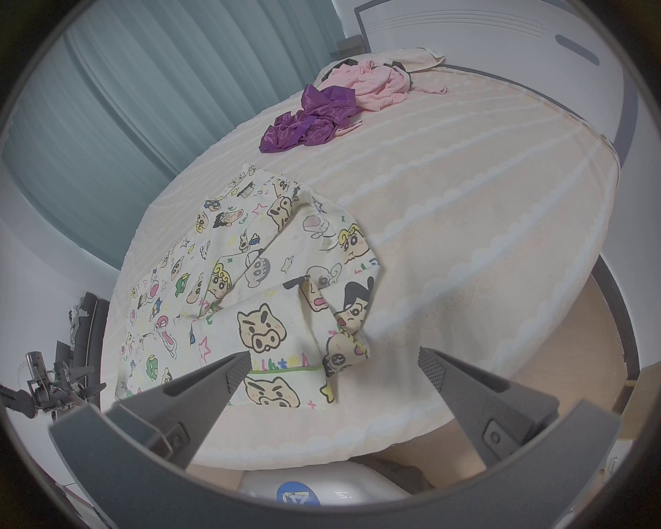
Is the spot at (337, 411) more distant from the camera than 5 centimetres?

yes

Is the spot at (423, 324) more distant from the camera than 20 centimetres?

no

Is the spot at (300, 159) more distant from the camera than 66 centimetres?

no

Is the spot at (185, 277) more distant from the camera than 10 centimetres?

yes

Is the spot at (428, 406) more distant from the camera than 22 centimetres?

no

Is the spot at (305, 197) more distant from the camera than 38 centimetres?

no

